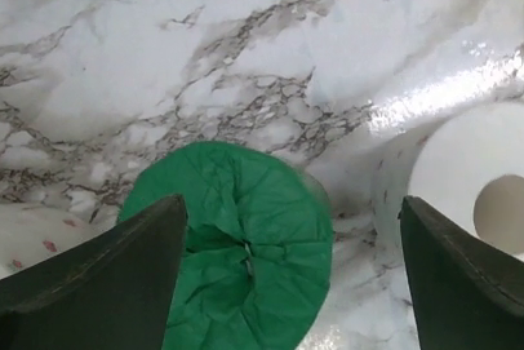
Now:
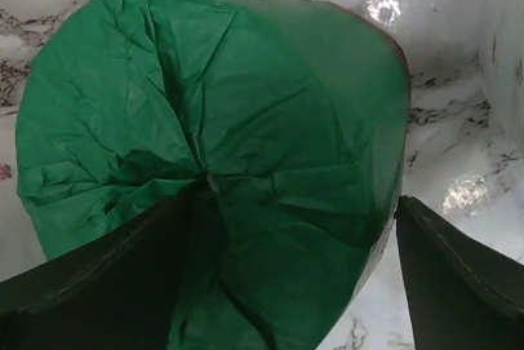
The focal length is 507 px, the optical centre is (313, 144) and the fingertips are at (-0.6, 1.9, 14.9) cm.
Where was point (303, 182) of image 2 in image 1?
[300, 250]
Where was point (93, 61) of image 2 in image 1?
[189, 173]
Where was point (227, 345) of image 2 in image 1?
out of view
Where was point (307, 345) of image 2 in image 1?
out of view
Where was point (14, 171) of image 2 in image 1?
[59, 246]
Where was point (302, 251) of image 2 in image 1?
[293, 292]
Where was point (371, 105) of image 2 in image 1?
[327, 219]
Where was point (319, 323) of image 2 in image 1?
[293, 340]
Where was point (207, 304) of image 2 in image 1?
[230, 325]
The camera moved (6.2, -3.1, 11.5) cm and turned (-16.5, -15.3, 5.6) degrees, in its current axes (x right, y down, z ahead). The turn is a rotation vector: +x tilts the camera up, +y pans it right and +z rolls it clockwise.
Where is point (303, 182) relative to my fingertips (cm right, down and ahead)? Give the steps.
Same point in image 1: (300, 250)
Lens distortion: small
Without the rotation = (300, 250) rotated by (16.5, 15.3, -5.6) degrees = (441, 97)
Parallax in x = 441 - 303 = 138 px
Pixels from centre = 441 - 313 = 128 px
Depth = (focal length · move right - pixels from centre · move ahead) / parallax = (507 · 6.2 - 128 · 11.5) / 138 = (3143.4 - 1472) / 138 = 1671.4 / 138 = 12.1 cm
Right of the camera = (x - centre x) · depth / focal length = (303 - 313) · 12.1 / 507 = -0.2 cm
Down from the camera = (y - centre y) · depth / focal length = (182 - 144) · 12.1 / 507 = 0.9 cm
Offset = (right, down, depth) - fingertips = (-0.2, 0.9, 12.1) - (-0.6, 1.9, 14.9) = (0.4, -1.0, -2.8) cm
Between the fingers? no
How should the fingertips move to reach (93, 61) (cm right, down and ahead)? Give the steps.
Same point in image 1: (189, 173)
Lens distortion: small
Without the rotation = (189, 173) rotated by (16.5, 15.3, -5.6) degrees = (322, 31)
Parallax in x = 322 - 93 = 229 px
Pixels from centre = 322 - 313 = 9 px
Depth = (focal length · move right - pixels from centre · move ahead) / parallax = (507 · 6.2 - 9 · 11.5) / 229 = (3143.4 - 103.5) / 229 = 3039.9 / 229 = 13.3 cm
Right of the camera = (x - centre x) · depth / focal length = (93 - 313) · 13.3 / 507 = -5.8 cm
Down from the camera = (y - centre y) · depth / focal length = (61 - 144) · 13.3 / 507 = -2.2 cm
Offset = (right, down, depth) - fingertips = (-5.8, -2.2, 13.3) - (-0.6, 1.9, 14.9) = (-5.2, -4.1, -1.6) cm
Between the fingers? no
